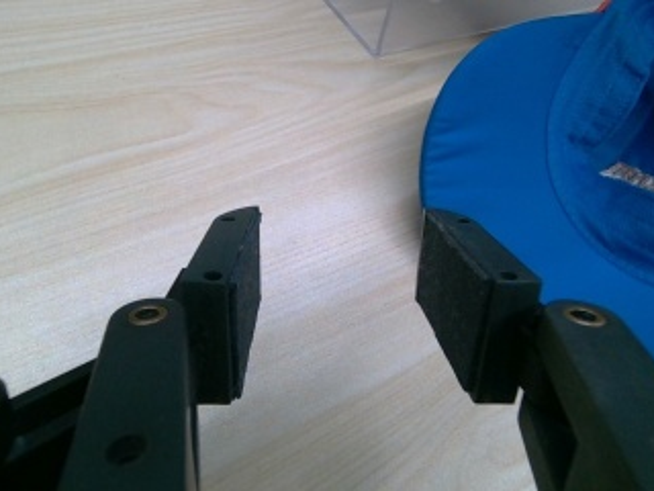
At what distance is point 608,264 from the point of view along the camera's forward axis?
0.167 m

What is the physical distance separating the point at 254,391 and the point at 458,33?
22.3cm

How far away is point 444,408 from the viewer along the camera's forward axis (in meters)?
0.141

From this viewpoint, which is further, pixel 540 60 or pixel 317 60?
pixel 317 60

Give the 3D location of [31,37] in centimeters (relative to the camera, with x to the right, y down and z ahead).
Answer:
(-13.7, -9.6, 20.0)

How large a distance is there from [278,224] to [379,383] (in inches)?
2.68

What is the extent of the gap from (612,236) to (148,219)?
17.4 cm

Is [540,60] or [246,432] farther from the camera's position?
[540,60]

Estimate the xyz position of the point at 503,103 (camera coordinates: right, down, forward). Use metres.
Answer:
(0.072, -0.058, 0.183)

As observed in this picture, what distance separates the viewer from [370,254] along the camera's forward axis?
168 millimetres

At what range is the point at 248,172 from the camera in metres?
0.179

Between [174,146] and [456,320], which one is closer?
[456,320]

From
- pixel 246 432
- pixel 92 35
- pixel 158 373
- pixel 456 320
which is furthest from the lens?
pixel 92 35

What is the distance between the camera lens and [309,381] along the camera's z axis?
0.138 m

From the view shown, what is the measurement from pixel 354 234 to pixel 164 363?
117 millimetres

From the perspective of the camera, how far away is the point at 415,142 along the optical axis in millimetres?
206

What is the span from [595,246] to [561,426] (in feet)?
0.402

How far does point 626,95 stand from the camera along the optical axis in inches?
7.70

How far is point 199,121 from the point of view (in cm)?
18.9

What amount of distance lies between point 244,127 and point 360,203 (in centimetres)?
6.1

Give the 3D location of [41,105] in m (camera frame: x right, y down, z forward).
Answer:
(-0.119, -0.058, 0.180)

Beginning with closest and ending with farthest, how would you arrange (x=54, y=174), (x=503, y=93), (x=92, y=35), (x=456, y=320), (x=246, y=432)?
(x=456, y=320)
(x=246, y=432)
(x=54, y=174)
(x=503, y=93)
(x=92, y=35)

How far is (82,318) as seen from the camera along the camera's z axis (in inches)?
5.36
